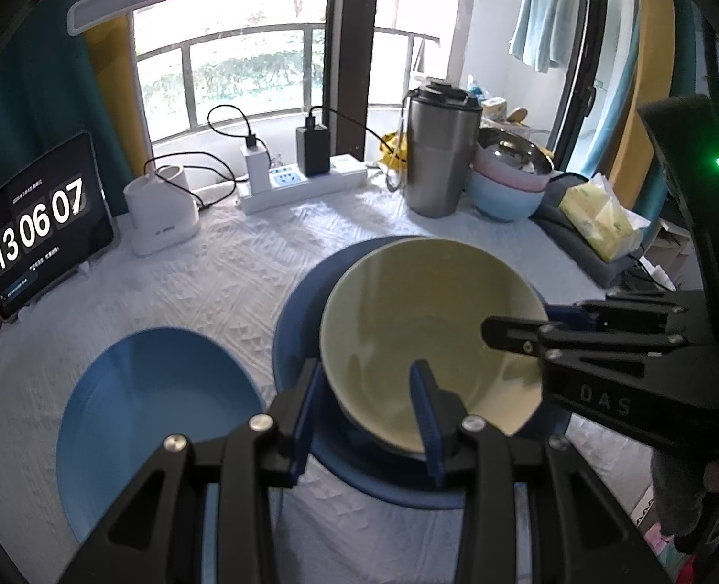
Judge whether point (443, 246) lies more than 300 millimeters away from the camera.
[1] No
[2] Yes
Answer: 1
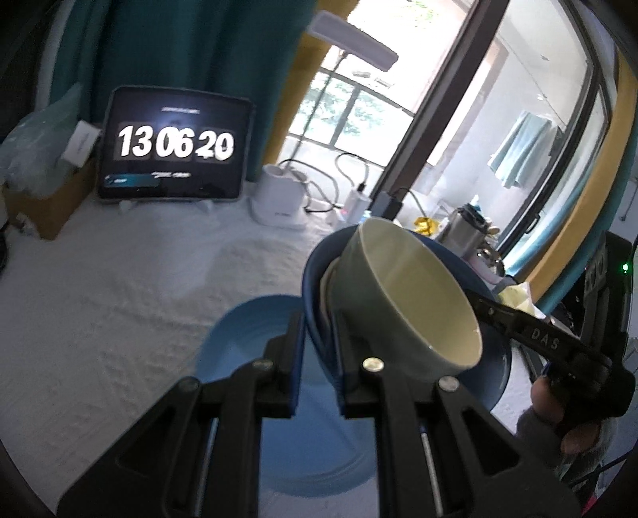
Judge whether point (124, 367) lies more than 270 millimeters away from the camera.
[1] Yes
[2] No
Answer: 2
